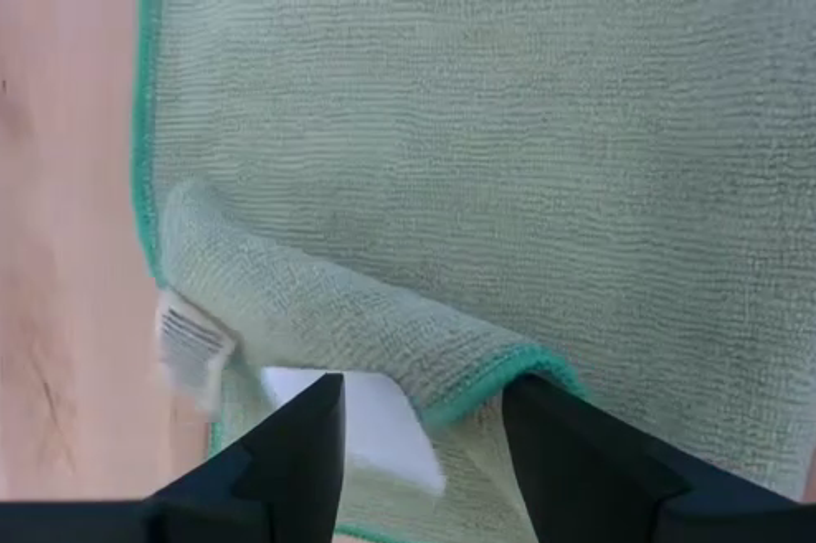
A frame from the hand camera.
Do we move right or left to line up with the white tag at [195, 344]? Left
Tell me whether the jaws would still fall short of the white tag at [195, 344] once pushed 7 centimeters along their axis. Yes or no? No
